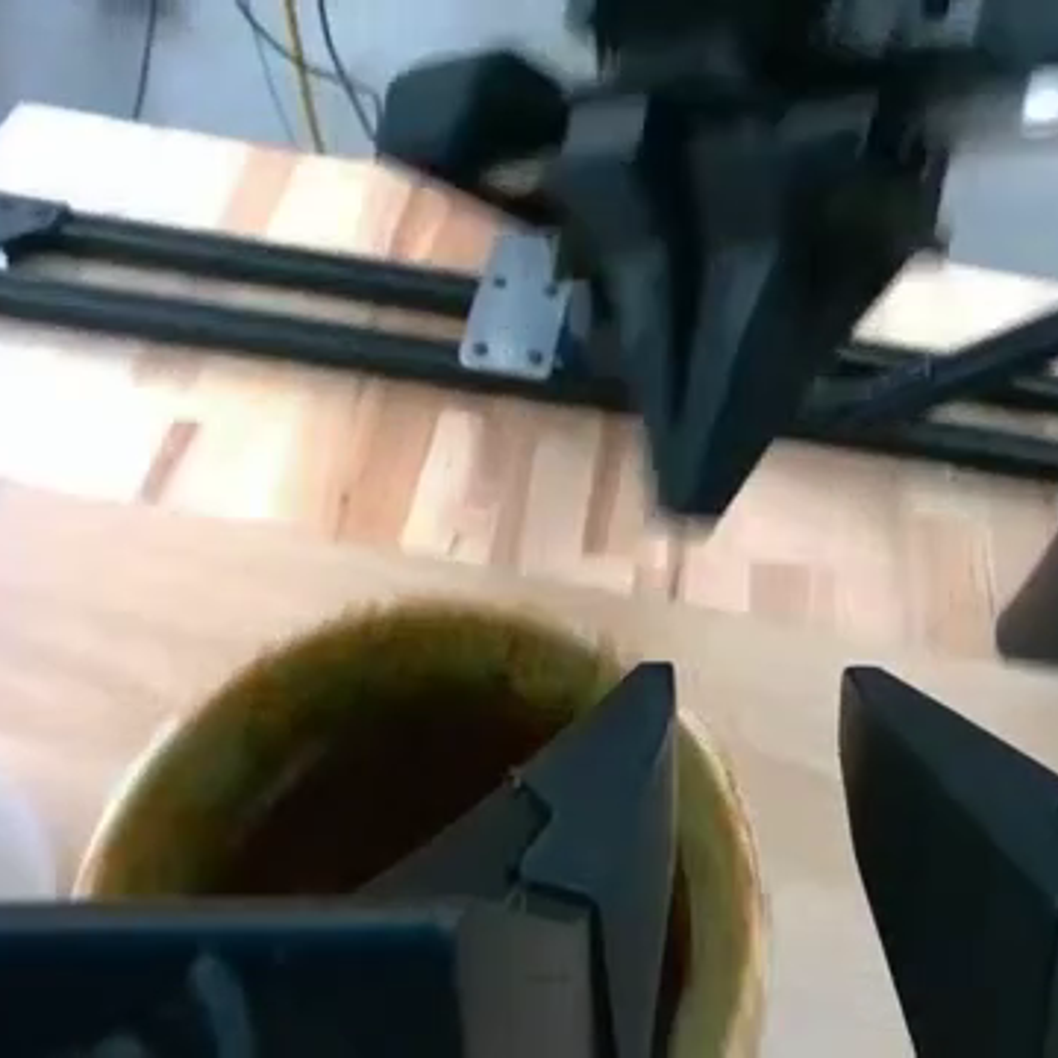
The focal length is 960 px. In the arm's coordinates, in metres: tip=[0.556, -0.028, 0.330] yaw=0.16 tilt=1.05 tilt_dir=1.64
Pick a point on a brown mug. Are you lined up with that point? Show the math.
Brown mug: at (421, 692)
Spot straight below the gripper: (684, 882)
Error right in the picture ≈ -0.047 m
Error up in the picture ≈ 0.032 m
Picture right, in the arm's axes = (cos(yaw), sin(yaw)) = (cos(0.16), sin(0.16)) = (0.987, 0.159)
Picture up, in the arm's axes = (-sin(yaw), cos(yaw)) = (-0.159, 0.987)
Move = error right × picture right + error up × picture up = -0.047 × (0.987, 0.159) + 0.032 × (-0.159, 0.987) = (-0.051, 0.024) m
Goal = tip + move = (0.556, -0.028) + (-0.051, 0.024) = (0.505, -0.004) m
Length of the move = √((-0.051)² + 0.024²) = 0.056 m
Lined up (within 0.02 m)? 0.056 ≥ 0.02, so no
